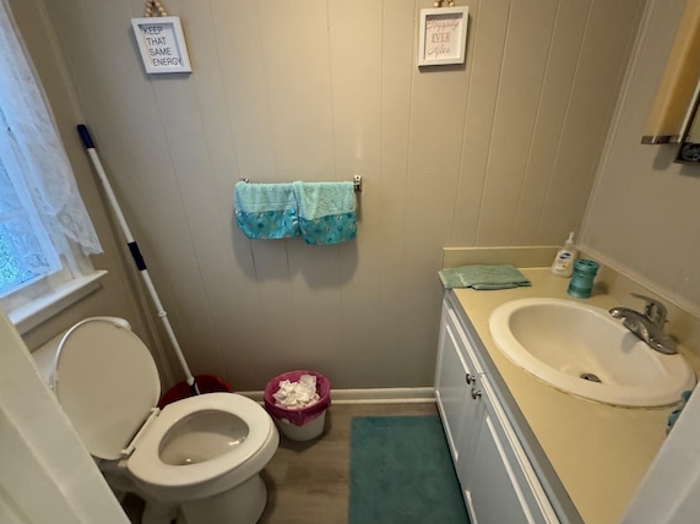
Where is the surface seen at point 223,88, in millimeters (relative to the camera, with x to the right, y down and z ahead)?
(-464, -637, 1201)

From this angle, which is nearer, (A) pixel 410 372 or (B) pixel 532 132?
(B) pixel 532 132

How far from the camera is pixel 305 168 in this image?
4.29 feet

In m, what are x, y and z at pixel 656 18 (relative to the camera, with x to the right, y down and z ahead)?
(0.99, -0.79, 1.03)

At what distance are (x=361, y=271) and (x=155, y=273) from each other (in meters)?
0.95

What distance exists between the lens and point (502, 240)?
1.42 m

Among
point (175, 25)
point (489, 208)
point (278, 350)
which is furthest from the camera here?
point (278, 350)

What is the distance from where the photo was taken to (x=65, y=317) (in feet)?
3.75

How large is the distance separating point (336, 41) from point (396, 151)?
0.43 meters

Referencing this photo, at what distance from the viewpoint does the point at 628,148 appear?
3.70 ft

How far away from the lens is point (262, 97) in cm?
121

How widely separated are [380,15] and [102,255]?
1417mm

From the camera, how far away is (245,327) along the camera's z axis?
1600 millimetres

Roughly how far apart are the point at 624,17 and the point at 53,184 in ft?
6.57

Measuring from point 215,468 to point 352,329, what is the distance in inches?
32.1

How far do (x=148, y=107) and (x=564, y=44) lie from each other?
1522 mm

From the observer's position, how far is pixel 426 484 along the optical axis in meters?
1.34

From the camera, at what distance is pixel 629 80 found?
44.4 inches

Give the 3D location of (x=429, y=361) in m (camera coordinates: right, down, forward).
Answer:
(0.44, 0.55, 1.69)

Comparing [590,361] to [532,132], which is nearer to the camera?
[590,361]

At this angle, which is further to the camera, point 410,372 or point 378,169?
point 410,372

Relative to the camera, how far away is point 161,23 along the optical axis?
111 cm

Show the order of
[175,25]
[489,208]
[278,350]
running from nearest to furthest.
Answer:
[175,25], [489,208], [278,350]
